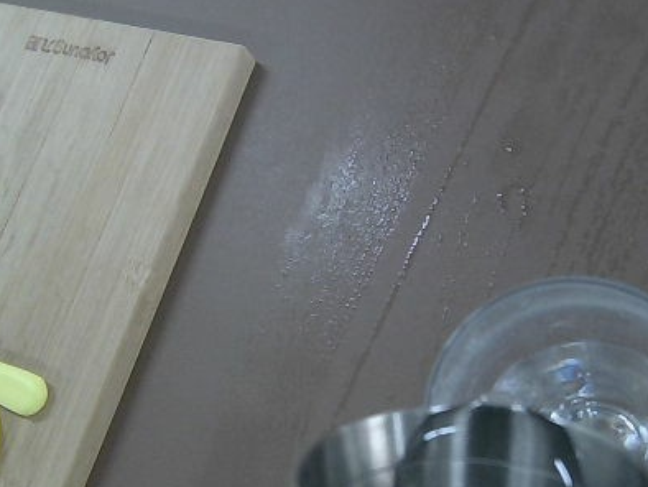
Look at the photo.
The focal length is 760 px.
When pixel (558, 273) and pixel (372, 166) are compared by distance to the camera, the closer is pixel (558, 273).
